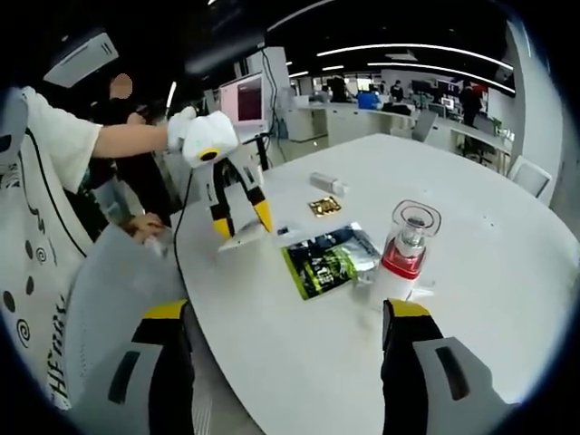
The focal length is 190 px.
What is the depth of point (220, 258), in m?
0.352
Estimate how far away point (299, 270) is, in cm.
30.3
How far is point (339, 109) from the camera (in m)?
2.418
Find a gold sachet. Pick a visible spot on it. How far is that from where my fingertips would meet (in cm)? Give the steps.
Where the fingertips would meet: pixel (301, 296), depth ~ 12.8 cm
Gold sachet: pixel (323, 206), depth ~ 44.3 cm
Forward = object depth - fingertip depth = 44.3 - 12.8 = 31.5 cm
Right of the fingertips ~ 7.7 cm
Down from the fingertips ~ -8.4 cm
Distance = sqrt(forward**2 + right**2 + down**2) = sqrt(31.5**2 + 7.7**2 + (-8.4)**2) = 33.5 cm
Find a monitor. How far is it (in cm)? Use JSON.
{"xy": [245, 100], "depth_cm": 66.3}
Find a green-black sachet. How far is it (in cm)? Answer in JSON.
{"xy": [331, 263], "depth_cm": 30.1}
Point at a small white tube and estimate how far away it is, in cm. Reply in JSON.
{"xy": [328, 183], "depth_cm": 48.5}
